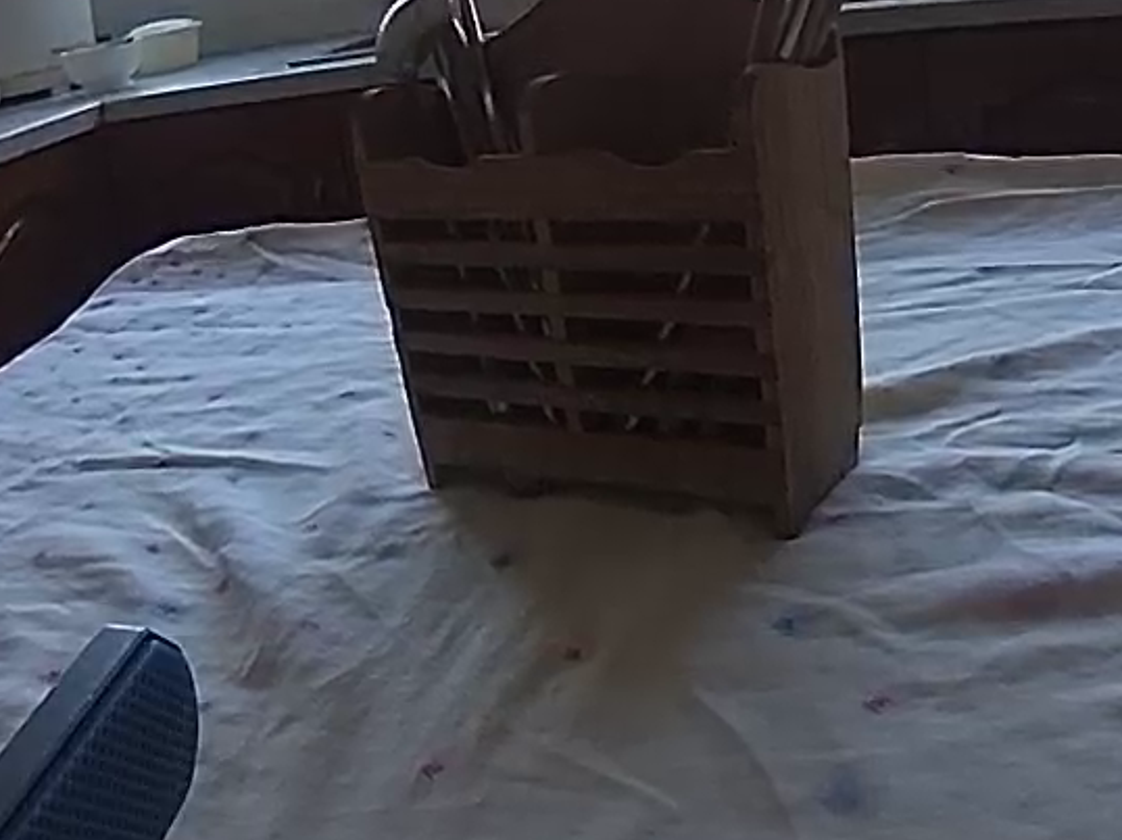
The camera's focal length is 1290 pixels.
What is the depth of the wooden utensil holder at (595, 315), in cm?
41.9
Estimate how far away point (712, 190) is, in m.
0.356
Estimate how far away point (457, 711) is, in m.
0.301
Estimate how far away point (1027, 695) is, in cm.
28.3
